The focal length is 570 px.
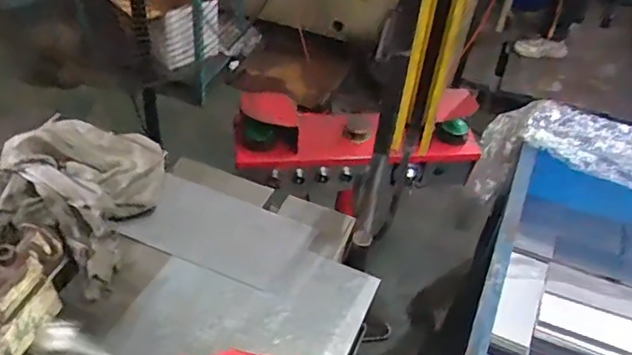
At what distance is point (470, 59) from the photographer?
276.3 cm

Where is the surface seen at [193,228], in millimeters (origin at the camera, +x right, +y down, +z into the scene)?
(-165, 70, 772)

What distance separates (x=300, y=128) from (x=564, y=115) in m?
0.789

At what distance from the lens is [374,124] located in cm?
133.9

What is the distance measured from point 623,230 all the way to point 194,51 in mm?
1866

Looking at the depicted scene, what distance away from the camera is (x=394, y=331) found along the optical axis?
6.011 feet

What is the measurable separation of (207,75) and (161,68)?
0.223 metres

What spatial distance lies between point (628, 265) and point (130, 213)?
142.7cm

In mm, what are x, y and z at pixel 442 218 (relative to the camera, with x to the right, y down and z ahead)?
(465, 149, 2101)

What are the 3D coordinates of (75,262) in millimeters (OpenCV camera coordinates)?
(-304, 108, 722)

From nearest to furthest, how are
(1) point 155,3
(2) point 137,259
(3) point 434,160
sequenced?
(2) point 137,259
(3) point 434,160
(1) point 155,3

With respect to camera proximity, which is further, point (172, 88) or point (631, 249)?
point (172, 88)

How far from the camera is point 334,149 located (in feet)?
4.259

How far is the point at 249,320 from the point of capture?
68.2 centimetres

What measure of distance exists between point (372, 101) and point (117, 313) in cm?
237.6

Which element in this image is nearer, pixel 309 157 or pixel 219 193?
pixel 219 193

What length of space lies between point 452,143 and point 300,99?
160.2 cm

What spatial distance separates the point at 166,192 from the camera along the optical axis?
80.3 cm

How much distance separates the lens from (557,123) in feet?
5.118

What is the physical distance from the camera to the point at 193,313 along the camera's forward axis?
2.224ft

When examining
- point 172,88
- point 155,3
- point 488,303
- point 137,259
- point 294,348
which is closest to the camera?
point 294,348

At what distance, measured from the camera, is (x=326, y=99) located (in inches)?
111.76
